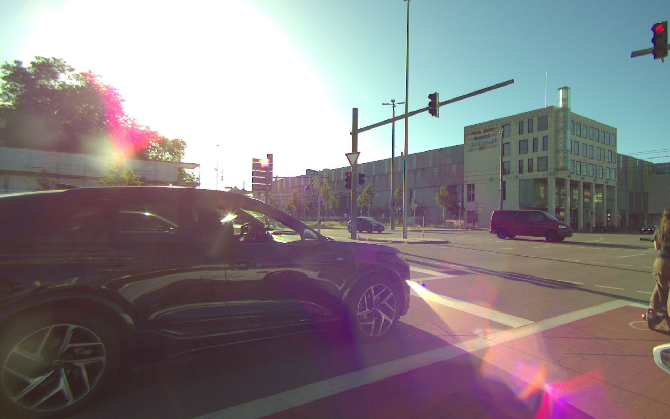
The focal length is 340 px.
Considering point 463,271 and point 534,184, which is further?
point 534,184

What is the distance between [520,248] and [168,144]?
6395 centimetres

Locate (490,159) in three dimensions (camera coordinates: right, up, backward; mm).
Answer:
(30653, 10135, -68971)

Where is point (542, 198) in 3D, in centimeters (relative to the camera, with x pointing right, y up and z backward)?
(3865, 253, -6478)

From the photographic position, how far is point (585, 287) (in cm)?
696

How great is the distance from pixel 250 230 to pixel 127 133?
2140 inches

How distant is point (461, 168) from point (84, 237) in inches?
3077

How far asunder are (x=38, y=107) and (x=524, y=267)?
6031 centimetres

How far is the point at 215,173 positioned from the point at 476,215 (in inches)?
2069

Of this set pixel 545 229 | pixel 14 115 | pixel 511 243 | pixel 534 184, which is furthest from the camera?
pixel 534 184

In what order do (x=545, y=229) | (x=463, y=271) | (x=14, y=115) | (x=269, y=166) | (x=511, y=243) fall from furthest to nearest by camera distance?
(x=14, y=115) → (x=269, y=166) → (x=545, y=229) → (x=511, y=243) → (x=463, y=271)

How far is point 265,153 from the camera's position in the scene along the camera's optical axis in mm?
33194

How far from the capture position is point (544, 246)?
15.8 metres

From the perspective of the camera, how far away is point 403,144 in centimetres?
1978

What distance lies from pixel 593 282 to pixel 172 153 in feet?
236

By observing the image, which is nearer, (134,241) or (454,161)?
(134,241)

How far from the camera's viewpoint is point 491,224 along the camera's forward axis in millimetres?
24437

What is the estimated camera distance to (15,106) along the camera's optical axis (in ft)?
161

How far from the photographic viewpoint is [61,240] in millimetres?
2553

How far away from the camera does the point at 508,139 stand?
2597 inches

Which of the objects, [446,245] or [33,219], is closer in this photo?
[33,219]

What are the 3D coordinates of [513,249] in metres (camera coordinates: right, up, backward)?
(7.19, -1.48, -14.08)

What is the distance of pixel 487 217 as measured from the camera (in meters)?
24.4
